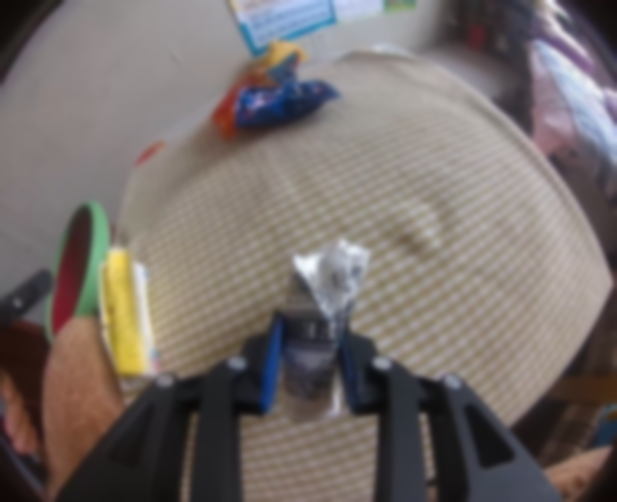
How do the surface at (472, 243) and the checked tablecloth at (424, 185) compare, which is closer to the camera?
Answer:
surface at (472, 243)
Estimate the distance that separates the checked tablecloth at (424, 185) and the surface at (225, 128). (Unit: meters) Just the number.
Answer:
0.227
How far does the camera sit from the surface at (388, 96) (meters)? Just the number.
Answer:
0.228
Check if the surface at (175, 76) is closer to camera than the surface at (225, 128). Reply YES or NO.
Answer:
NO.
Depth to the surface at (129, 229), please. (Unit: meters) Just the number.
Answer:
0.238
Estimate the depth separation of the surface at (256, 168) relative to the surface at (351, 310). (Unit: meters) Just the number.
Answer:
0.113
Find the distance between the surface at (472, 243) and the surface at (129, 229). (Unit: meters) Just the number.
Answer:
0.370
